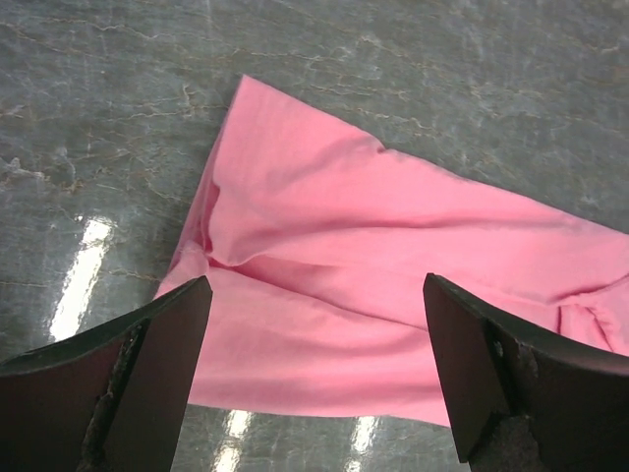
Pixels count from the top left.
(1) closest to cam between the surface at 331,86 and the surface at 173,168?
a: the surface at 331,86
b: the surface at 173,168
Solution: b
(2) Need the closer of the surface at 208,88 and the surface at 358,74 to the camera.
a: the surface at 208,88
b: the surface at 358,74
Solution: a
(3) If I'm looking through this camera, how far away is the surface at 406,108?
a: 167 millimetres
b: 676 millimetres
c: 83 millimetres
d: 336 millimetres
Solution: d
(4) How far into the scene is the surface at 257,389, counting from the camera?
a: 88 millimetres
b: 51 millimetres
c: 272 millimetres
d: 155 millimetres
Solution: c
